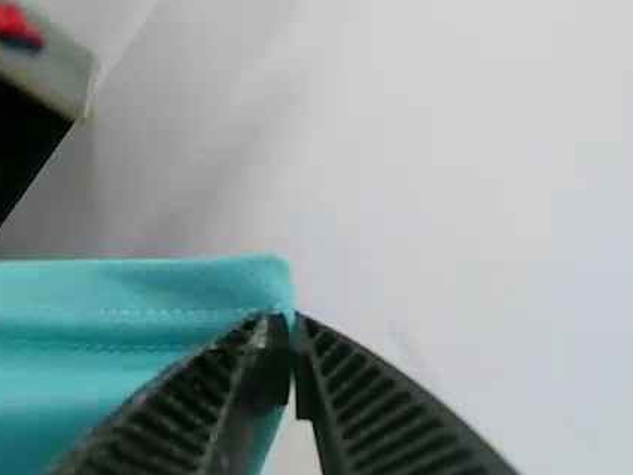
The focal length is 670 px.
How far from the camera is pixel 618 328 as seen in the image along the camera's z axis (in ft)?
1.69

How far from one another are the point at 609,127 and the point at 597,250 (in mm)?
116

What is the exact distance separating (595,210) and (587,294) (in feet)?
0.24

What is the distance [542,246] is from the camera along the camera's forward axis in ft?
1.93

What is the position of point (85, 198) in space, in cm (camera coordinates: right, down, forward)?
(-46.0, -7.8, 135.8)

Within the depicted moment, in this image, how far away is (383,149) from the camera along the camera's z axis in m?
0.79

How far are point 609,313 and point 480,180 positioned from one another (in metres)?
0.20

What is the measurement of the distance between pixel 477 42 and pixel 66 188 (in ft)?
3.25

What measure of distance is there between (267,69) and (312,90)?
14.2cm

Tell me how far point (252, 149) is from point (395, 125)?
28.1 cm

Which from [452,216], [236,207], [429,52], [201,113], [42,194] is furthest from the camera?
[42,194]

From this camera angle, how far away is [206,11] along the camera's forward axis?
1.29 meters

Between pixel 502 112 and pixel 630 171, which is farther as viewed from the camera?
pixel 502 112

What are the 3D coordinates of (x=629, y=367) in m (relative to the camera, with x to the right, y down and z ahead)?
(0.228, 0.094, 0.497)

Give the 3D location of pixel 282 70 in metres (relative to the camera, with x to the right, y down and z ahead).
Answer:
(-0.053, -0.256, 1.027)

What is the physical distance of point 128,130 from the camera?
132.7cm

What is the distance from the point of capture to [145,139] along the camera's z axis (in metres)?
1.26

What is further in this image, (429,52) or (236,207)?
(236,207)

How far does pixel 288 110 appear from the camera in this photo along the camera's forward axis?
0.97 m

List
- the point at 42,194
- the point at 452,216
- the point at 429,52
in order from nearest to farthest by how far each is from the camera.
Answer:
the point at 452,216
the point at 429,52
the point at 42,194

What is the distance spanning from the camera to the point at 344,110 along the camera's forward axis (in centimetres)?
88.0

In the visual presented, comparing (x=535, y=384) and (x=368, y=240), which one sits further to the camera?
(x=368, y=240)

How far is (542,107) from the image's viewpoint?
64.6 cm
